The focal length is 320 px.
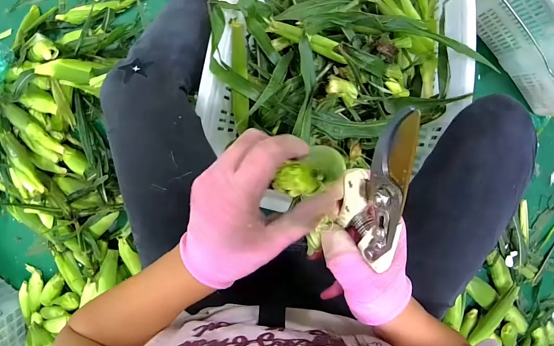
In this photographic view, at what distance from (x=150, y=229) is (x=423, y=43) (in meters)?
0.537

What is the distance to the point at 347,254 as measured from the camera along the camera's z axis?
22.1 centimetres

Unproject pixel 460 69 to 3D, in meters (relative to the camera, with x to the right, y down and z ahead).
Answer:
(0.317, -0.157, 0.450)

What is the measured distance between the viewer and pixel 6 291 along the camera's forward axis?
797mm

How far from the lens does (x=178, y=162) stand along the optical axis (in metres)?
0.402

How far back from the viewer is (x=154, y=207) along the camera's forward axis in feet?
1.316

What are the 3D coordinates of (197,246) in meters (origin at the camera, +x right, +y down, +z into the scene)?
(-0.064, 0.061, 0.252)

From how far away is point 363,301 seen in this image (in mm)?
225

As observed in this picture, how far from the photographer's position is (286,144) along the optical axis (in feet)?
0.742

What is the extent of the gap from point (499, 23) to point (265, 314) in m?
0.782

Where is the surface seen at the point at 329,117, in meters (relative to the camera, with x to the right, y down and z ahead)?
(0.087, -0.088, 0.510)

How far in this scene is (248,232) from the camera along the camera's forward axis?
23.1 cm

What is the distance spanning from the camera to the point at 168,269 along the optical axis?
0.285 m

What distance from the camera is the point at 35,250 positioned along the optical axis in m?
0.820

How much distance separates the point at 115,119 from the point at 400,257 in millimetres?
378
